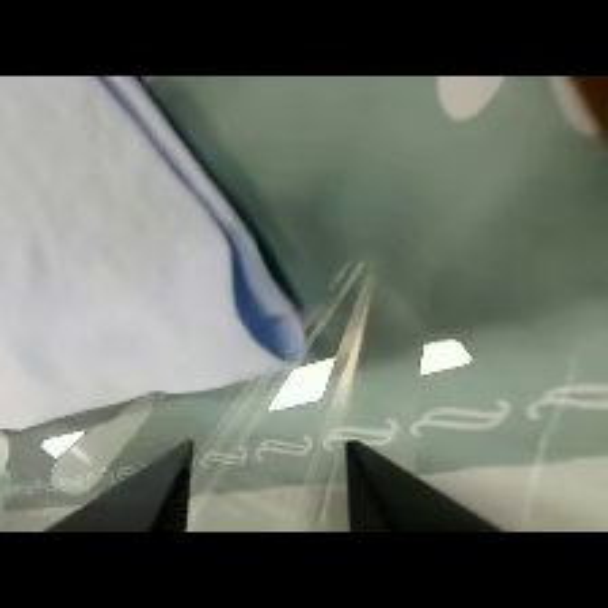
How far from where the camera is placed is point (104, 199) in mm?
200

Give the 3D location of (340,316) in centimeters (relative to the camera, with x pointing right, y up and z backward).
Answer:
(2.3, 0.7, -19.0)

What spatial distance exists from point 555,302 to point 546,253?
0.014m

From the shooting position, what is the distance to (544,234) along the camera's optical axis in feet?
0.471

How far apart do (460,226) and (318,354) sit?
70mm

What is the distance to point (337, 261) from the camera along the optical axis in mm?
176

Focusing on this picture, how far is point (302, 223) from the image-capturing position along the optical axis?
0.568ft

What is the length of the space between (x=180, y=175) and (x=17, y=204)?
0.078m

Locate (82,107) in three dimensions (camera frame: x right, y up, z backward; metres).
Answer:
(-0.052, 0.066, -0.179)

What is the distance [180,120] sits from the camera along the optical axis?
0.553 feet

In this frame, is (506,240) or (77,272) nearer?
(506,240)

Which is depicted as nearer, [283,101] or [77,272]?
[283,101]

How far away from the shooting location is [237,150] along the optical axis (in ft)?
0.547

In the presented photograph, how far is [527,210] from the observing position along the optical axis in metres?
0.141

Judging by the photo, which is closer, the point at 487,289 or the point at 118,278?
the point at 487,289

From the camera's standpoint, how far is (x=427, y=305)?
0.172m

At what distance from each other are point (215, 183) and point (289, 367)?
0.235ft

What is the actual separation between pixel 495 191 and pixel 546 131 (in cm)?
1.7

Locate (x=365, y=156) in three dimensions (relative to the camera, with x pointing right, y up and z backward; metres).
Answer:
(0.025, 0.044, -0.151)

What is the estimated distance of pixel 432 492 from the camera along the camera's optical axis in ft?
0.501

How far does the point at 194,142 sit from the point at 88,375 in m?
0.148
